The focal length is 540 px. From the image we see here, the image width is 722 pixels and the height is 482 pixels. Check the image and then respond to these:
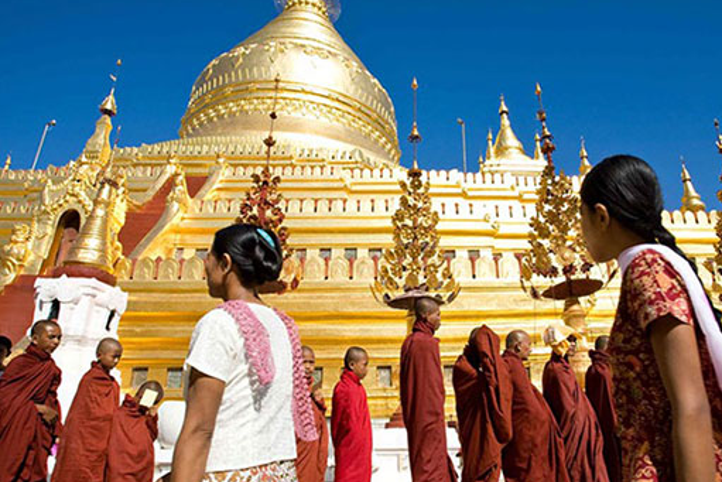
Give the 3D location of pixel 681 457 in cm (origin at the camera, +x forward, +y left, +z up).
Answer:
(115, -72, -49)

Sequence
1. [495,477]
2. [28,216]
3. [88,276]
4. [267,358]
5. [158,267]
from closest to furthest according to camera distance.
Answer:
[267,358] < [495,477] < [88,276] < [158,267] < [28,216]

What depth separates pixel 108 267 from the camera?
9534 millimetres

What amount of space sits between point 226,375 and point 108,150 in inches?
671

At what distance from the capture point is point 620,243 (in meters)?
1.52

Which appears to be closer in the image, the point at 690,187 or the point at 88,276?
the point at 88,276

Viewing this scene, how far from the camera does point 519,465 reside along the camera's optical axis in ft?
14.2

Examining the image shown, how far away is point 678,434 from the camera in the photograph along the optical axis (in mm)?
1168

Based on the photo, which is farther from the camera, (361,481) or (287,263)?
(287,263)

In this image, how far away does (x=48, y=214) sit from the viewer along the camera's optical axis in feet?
45.2

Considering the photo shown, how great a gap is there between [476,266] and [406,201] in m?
2.87

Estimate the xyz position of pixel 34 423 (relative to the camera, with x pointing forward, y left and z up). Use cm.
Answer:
(465, 268, -151)

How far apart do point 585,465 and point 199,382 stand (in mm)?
4181

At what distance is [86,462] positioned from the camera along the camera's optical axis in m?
4.66

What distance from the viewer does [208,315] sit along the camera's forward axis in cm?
173

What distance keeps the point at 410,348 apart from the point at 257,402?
2901 mm

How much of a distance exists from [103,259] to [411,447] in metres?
7.14

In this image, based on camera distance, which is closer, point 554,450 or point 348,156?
point 554,450

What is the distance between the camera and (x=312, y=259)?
37.7ft

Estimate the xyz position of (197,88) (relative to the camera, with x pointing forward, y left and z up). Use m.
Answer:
(30.53, 8.87, 8.32)

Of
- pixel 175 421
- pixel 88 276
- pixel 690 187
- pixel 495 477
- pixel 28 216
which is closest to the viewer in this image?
pixel 495 477

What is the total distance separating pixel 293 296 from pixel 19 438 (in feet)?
21.6

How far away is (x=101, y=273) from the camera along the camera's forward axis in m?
9.38
